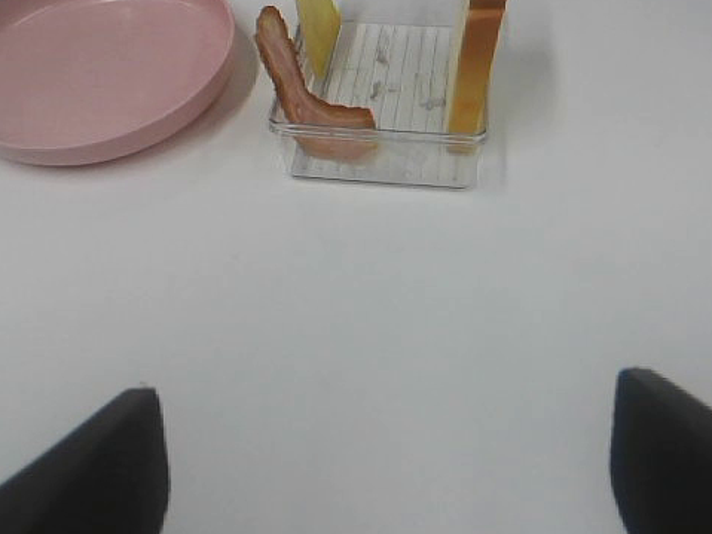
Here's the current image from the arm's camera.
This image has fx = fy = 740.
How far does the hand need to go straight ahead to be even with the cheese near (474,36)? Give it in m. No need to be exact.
Around 0.33 m
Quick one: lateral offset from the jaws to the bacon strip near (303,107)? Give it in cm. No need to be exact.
Left 4 cm
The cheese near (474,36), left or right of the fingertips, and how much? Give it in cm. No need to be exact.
Right 6 cm
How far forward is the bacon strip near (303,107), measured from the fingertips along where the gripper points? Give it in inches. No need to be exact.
Around 14 in
